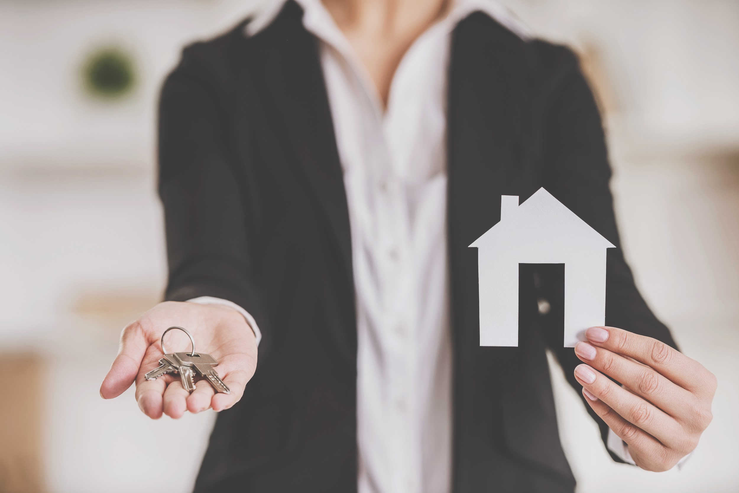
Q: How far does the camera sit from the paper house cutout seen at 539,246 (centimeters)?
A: Looking through the camera, the paper house cutout seen at 539,246 is about 42.2 centimeters away.
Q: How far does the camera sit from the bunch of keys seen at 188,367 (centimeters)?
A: Looking through the camera, the bunch of keys seen at 188,367 is about 38.6 centimeters away.
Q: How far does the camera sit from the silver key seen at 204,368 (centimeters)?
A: Looking through the camera, the silver key seen at 204,368 is about 39.0 centimeters away.
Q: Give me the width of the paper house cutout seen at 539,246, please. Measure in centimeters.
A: Measured across, the paper house cutout seen at 539,246 comes to 10.4 centimeters.
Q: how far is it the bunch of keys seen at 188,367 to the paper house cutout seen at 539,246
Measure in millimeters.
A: The distance from the bunch of keys seen at 188,367 to the paper house cutout seen at 539,246 is 247 millimeters.
